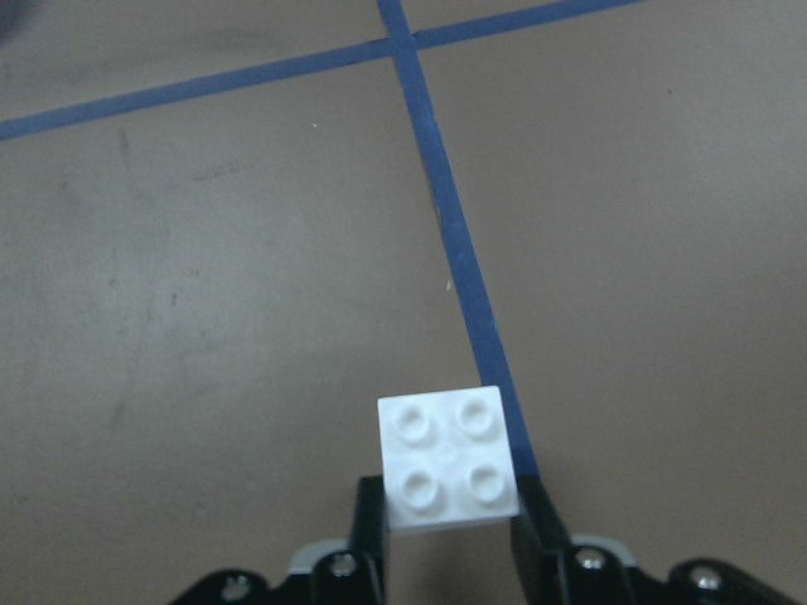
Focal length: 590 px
Q1. Does the white block measure wider than 2 cm across? (Y/N)
A1. Y

